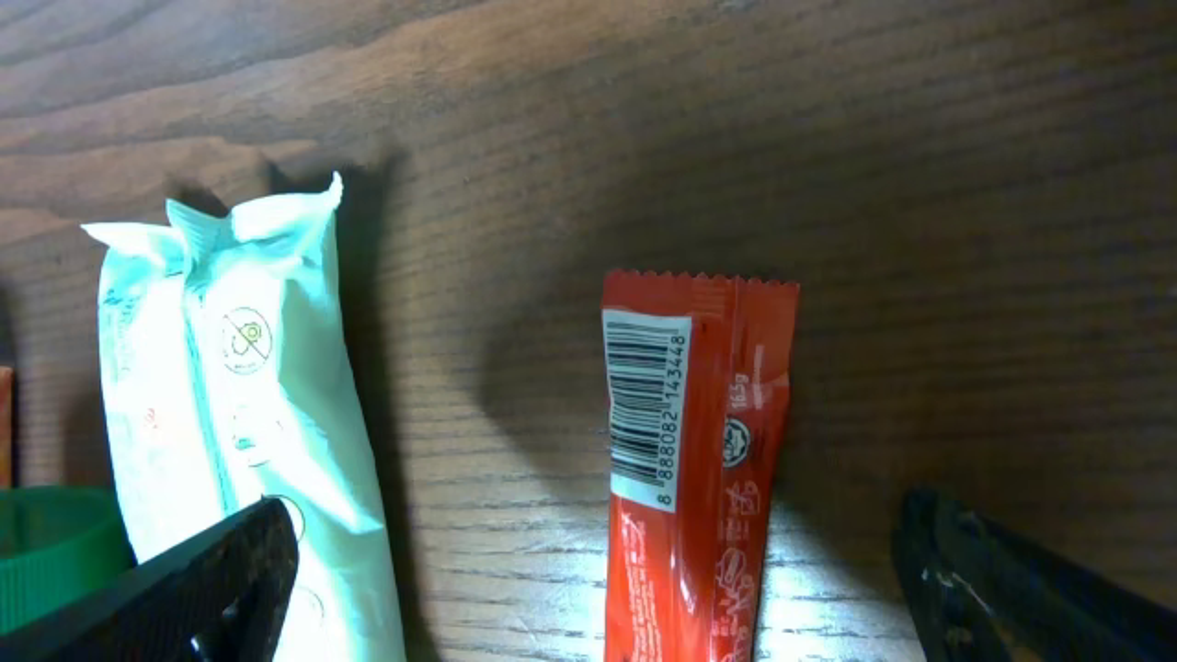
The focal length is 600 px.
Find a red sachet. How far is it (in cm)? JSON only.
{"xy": [696, 330], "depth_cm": 10.0}
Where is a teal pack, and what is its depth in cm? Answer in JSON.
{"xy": [234, 422], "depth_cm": 11.8}
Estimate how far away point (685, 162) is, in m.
0.109
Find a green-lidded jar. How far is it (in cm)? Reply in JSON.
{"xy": [63, 536], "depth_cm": 15.1}
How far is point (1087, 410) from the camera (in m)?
0.087
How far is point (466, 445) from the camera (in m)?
0.131
